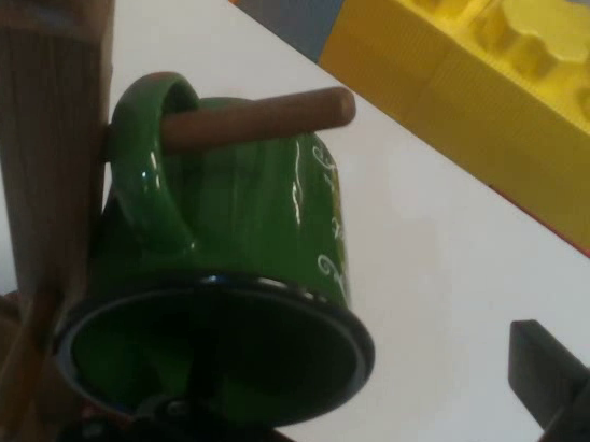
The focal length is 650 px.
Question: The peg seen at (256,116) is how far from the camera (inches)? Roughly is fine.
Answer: 6 in

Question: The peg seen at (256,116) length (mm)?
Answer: 45 mm

